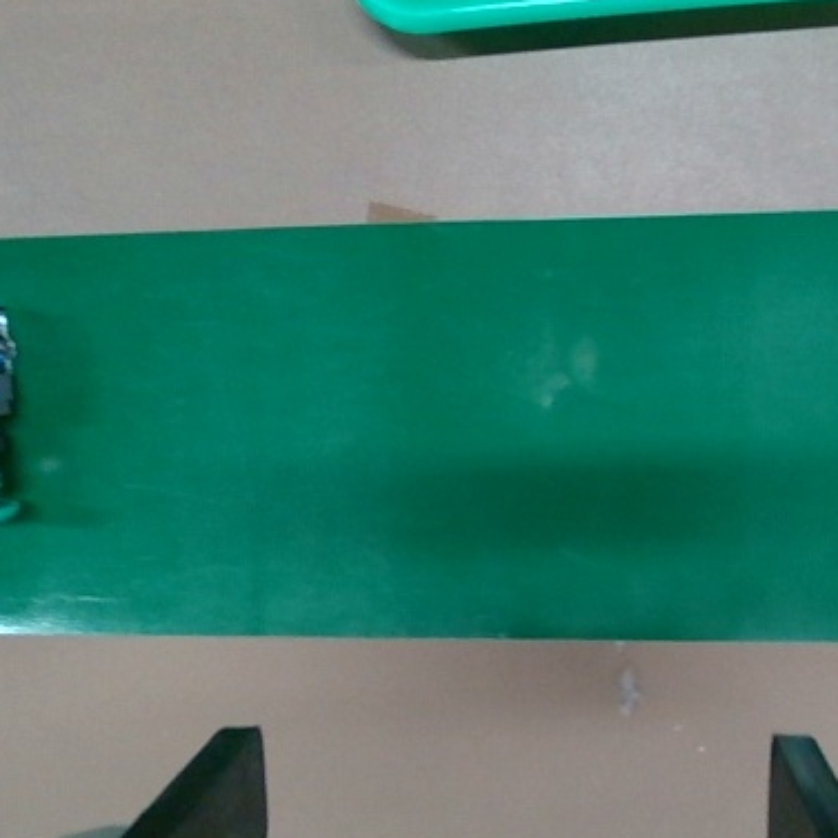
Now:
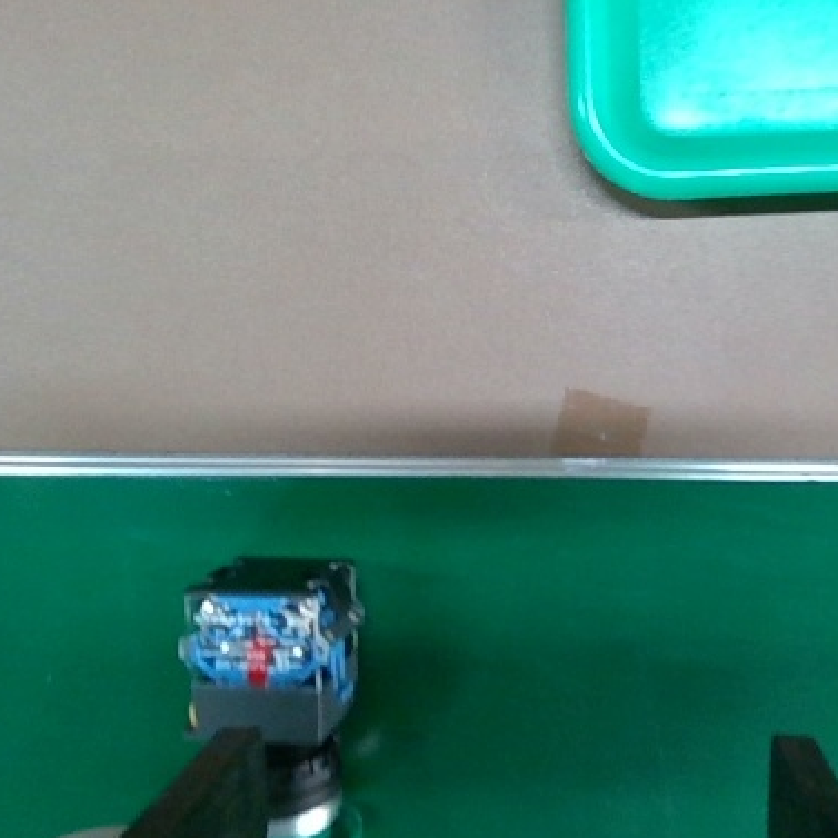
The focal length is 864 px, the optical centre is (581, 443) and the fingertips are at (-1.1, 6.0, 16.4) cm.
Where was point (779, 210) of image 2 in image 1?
[527, 46]
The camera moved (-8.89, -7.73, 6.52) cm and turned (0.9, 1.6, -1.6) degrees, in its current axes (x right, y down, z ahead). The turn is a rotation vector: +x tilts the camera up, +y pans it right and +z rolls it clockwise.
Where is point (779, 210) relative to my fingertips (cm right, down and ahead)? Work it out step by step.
Same point in image 1: (527, 46)
Lens distortion: small
With the camera's turn undone = (527, 46) rotated by (-0.9, -1.6, 1.6) degrees = (514, 60)
Parallax in x = 514 − 779 = -265 px
Pixels from centre = 514 − 581 = -67 px
Depth = (focal length × move right − pixels from centre × move ahead) / parallax = (864 × (-8.89) − (-67) × 6.52) / (-265) = (-7680.96 − (-436.84)) / (-265) = -7244.12 / (-265) = 27.3 cm
Right of the camera = (x − centre x) × depth / focal length = (779 − 581) × 27.3 / 864 = 6.3 cm
Down from the camera = (y − centre y) × depth / focal length = (210 − 443) × 27.3 / 864 = -7.4 cm
Offset = (right, down, depth) − fingertips = (6.3, -7.4, 27.3) − (-1.1, 6.0, 16.4) = (7.4, -13.4, 10.9) cm
Between the fingers? no
